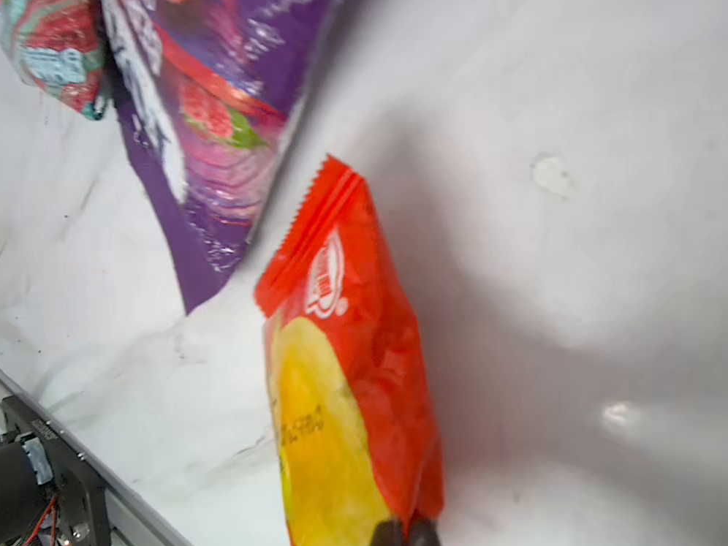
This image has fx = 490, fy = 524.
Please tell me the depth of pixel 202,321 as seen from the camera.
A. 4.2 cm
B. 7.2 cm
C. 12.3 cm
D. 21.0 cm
D
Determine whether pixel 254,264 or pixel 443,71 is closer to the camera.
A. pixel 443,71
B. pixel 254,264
A
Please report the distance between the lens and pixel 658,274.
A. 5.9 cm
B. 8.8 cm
B
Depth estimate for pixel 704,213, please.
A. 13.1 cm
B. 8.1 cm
B
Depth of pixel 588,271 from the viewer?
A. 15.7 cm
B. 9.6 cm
B
